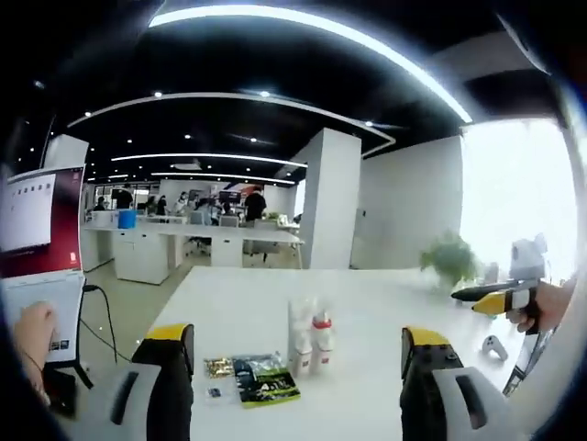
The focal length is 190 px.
The surface at (429,358) — depth? [m]
About 0.06 m.
Say how far the surface at (429,358) is from the red-capped bottle at (322,344). [m]
Straight line: 0.35 m.
In this picture, how far from the camera is the red-capped bottle at (322,344)? [m]
It's about 0.37 m away.
If I'm looking through this camera, how far away is the surface at (239,255)? [m]
Maybe 2.42 m.
What depth would a depth sensor at the camera report for the surface at (370,100)? [m]
2.03 m or so.
Q: distance between the surface at (417,144) and the surface at (321,227)? [m]
2.11 m
